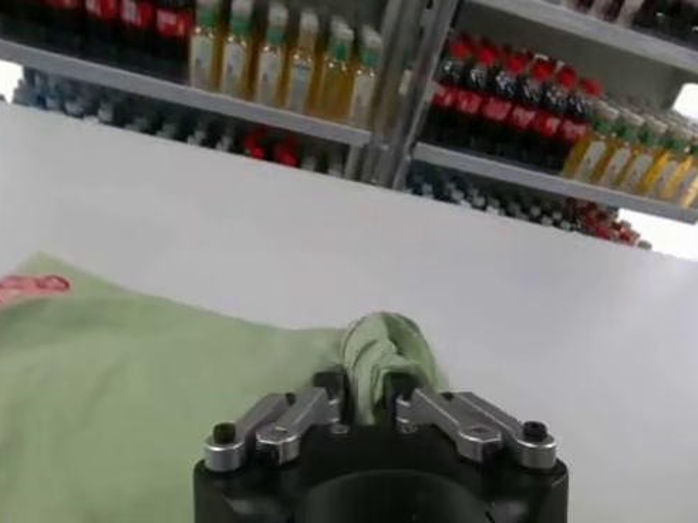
Operator: Seen from the camera, which is farther off, the spot at pixel (x=158, y=100) or the spot at pixel (x=292, y=44)?
Robot: The spot at pixel (x=158, y=100).
Operator: Seen from the camera, which is farther off, the spot at pixel (x=97, y=151) or the spot at pixel (x=9, y=205)?
Robot: The spot at pixel (x=97, y=151).
Operator: Seen from the camera, which is farther off, the spot at pixel (x=77, y=95) or the spot at pixel (x=420, y=232)?
Robot: The spot at pixel (x=77, y=95).
Operator: How distant is the spot at pixel (x=97, y=151) from the spot at pixel (x=292, y=44)? Answer in centimeters. Roughly is fine.
Robot: 67 cm.
